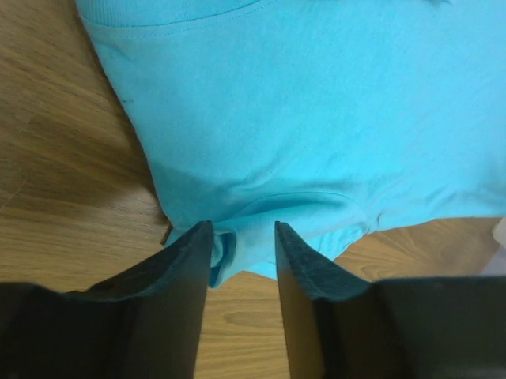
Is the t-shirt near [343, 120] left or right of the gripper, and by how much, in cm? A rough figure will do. right 7 cm
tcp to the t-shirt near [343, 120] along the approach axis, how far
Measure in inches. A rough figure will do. 4 in
